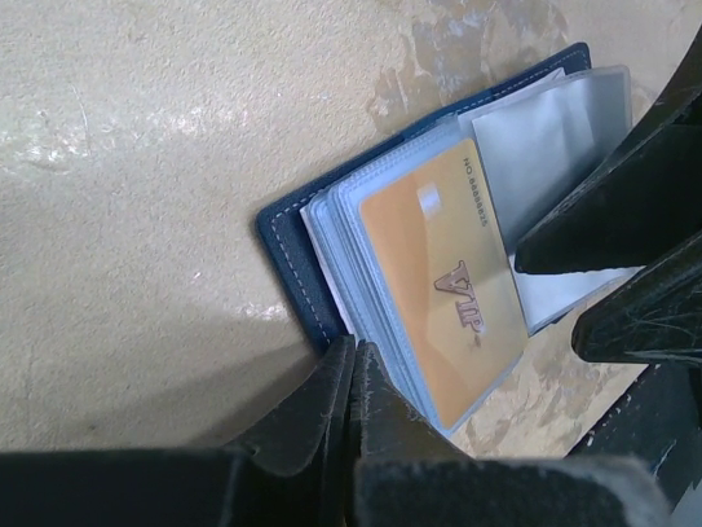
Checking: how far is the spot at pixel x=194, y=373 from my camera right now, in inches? 5.1 in
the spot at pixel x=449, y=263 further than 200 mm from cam no
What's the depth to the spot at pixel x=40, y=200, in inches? 4.3 in
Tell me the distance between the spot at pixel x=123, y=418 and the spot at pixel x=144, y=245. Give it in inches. 1.6 in
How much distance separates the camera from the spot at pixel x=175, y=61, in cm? 12.2 cm
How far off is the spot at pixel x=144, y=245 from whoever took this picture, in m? 0.121 m
